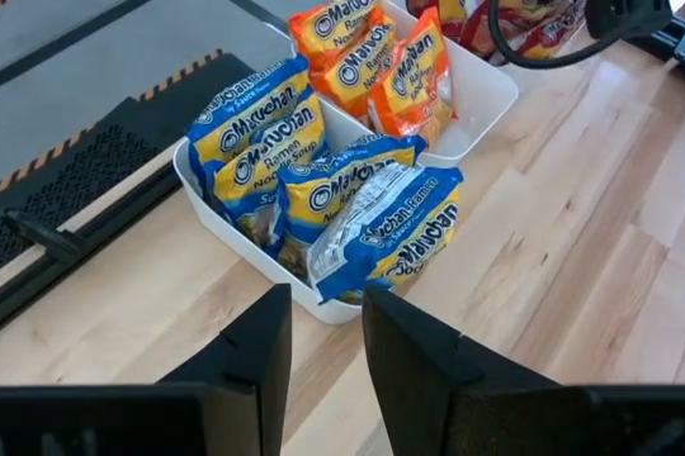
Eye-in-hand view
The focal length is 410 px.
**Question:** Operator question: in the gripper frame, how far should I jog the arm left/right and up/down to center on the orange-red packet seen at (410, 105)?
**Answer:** The sideways and vertical offset from the gripper's axis to the orange-red packet seen at (410, 105) is 9.8 centimeters right and 3.6 centimeters up.

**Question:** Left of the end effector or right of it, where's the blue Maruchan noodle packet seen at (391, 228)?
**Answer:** right

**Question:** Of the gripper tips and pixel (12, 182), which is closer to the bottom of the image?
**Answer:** The gripper tips are nearer the bottom of the image than pixel (12, 182).

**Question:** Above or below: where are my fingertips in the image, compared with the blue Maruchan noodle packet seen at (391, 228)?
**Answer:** In the image, the fingertips are below the blue Maruchan noodle packet seen at (391, 228).

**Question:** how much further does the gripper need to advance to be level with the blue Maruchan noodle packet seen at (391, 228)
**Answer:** Estimated 16.7 centimeters.

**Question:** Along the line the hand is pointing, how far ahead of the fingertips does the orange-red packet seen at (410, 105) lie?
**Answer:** Roughly 29.0 centimeters ahead of the tips.

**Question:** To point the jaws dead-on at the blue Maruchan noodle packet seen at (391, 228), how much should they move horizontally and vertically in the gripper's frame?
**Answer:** It's 5.9 centimeters right and 3.8 centimeters down in the gripper's frame.

